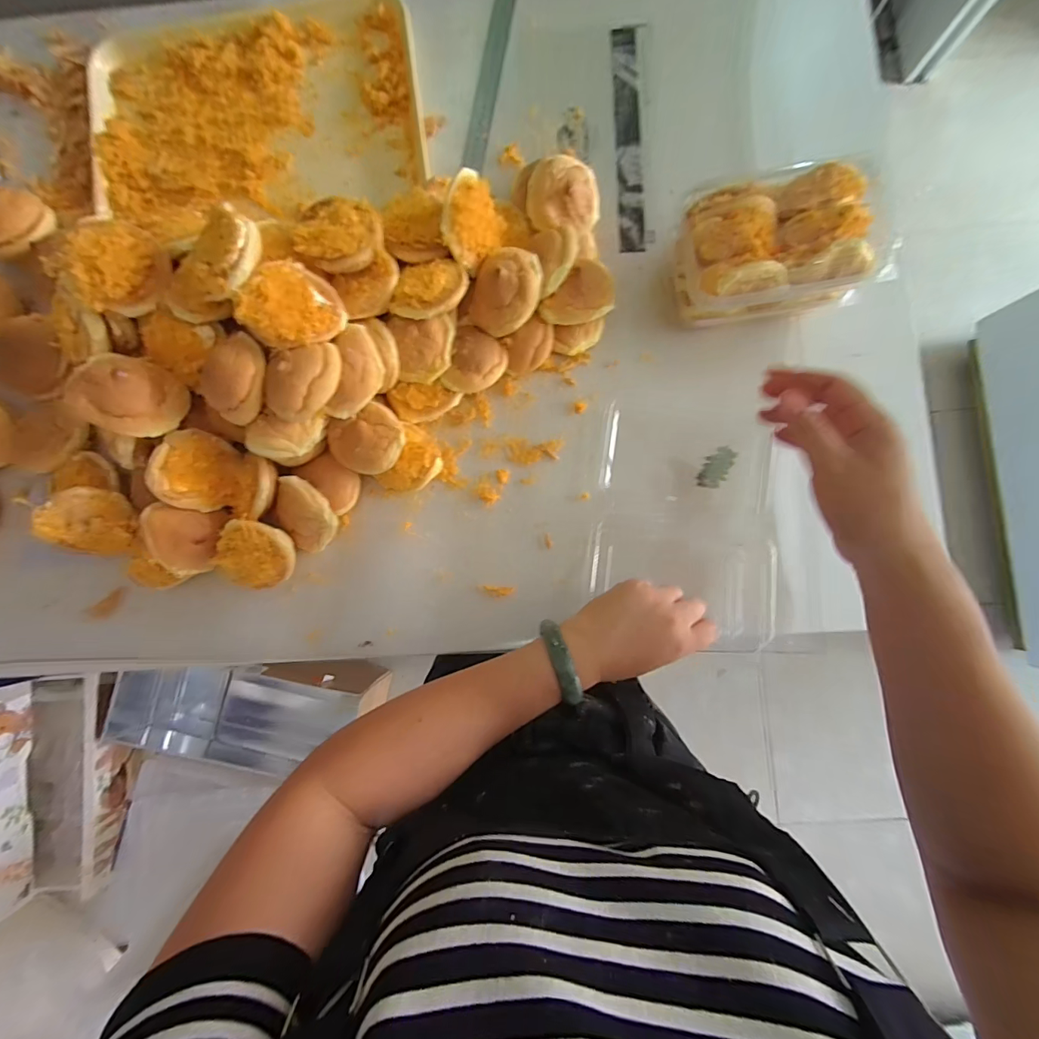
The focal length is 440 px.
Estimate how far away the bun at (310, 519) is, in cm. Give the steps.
Opposite edges: (278, 478), (331, 541)
Real size ≈ 8.6 cm
Apparent size = sqrt((331 - 278)^2 + (541 - 478)^2) = 82 px
Distance = focal length * real size / apparent size = 440 * 8.6 / 82 = 46.1 cm
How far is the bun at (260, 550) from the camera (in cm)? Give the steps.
Opposite edges: (215, 554), (296, 554)
Real size ≈ 8.4 cm
Apparent size = 296 - 215 = 81 px
Distance = focal length * real size / apparent size = 440 * 8.4 / 81 = 45.6 cm
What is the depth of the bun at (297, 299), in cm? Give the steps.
Opposite edges: (232, 313), (347, 313)
Real size ≈ 10.4 cm
Apparent size = 347 - 232 = 115 px
Distance = focal length * real size / apparent size = 440 * 10.4 / 115 = 39.8 cm
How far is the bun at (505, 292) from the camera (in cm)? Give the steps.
Opposite edges: (504, 247), (504, 337)
Real size ≈ 9.0 cm
Apparent size = 337 - 247 = 90 px
Distance = focal length * real size / apparent size = 440 * 9.0 / 90 = 44.0 cm
